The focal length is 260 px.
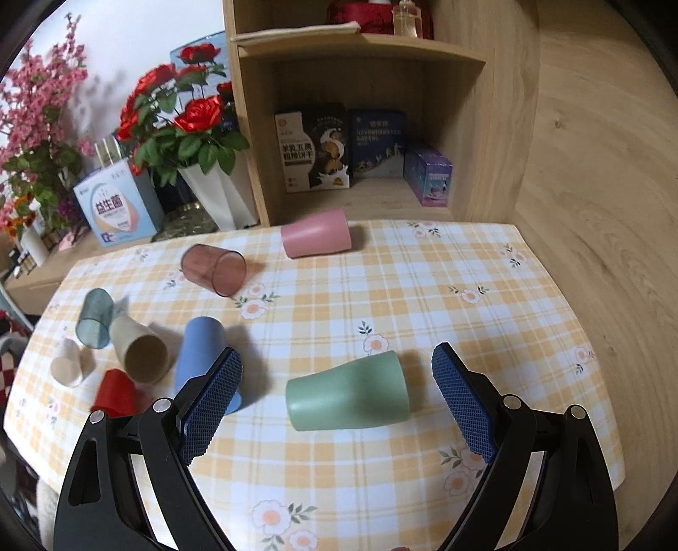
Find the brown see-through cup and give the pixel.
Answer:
(214, 269)

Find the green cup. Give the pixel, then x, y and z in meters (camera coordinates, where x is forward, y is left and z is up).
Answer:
[348, 396], at (0.202, -0.011, -0.095)

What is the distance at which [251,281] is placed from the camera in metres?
0.398

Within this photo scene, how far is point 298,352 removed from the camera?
0.305m

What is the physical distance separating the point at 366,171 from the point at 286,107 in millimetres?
297

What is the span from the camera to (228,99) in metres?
0.394

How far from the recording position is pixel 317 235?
398mm

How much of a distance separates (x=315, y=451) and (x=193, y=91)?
64.4 centimetres

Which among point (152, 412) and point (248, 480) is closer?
point (152, 412)

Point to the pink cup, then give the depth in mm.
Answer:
(316, 233), 397 mm

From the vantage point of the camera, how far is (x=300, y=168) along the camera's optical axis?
62.2 cm

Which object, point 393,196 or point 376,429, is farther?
point 393,196

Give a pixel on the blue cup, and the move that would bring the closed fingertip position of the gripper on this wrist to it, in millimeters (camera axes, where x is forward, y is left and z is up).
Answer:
[201,352], offset (106, 135, -35)

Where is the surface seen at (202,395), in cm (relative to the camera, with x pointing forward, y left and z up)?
(7.6, 4.6, -3.9)

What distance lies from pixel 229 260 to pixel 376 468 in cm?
32.2

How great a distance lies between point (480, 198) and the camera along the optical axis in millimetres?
458

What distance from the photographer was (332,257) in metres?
0.429

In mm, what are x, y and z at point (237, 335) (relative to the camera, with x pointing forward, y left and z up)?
(326, 129, -70)

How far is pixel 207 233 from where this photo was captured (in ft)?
1.843

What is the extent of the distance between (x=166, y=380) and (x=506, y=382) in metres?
0.425

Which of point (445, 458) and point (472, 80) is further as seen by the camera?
point (472, 80)

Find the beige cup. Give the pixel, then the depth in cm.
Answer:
(140,350), 27.8 cm
